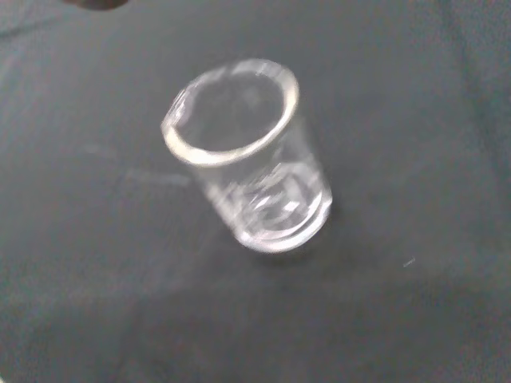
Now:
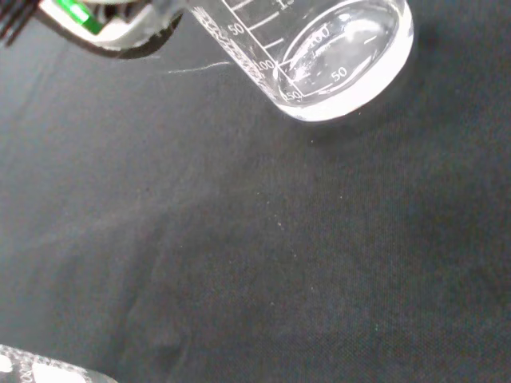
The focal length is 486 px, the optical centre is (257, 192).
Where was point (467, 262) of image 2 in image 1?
[362, 359]
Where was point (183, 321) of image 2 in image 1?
out of view
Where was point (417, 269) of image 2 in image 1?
[335, 360]
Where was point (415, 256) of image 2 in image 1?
[334, 352]
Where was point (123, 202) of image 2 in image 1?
[98, 280]
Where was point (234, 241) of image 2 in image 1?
[208, 327]
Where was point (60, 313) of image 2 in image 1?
[42, 371]
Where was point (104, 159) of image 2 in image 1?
[70, 237]
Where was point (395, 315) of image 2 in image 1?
out of view
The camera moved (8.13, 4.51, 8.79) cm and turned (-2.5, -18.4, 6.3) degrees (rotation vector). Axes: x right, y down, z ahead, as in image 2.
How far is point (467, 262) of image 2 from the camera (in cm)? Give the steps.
Match in image 1: (362, 359)
Lens distortion: small
Without the rotation = (362, 359) rotated by (2.5, 18.4, -6.3) degrees = (561, 334)
Disparity in x = 561 - 467 = 94 px
Pixels from centre = 561 - 257 = 304 px
Depth = (focal length · move right - pixels from centre · move ahead) / disparity = (486 · 8.13 - 304 · 8.79) / 94 = (3951.18 - 2672.16) / 94 = 1279.02 / 94 = 13.6 cm
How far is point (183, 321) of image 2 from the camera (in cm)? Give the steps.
Match in image 1: out of view, so can't triangulate
Depth by eye ≈ 19.1 cm
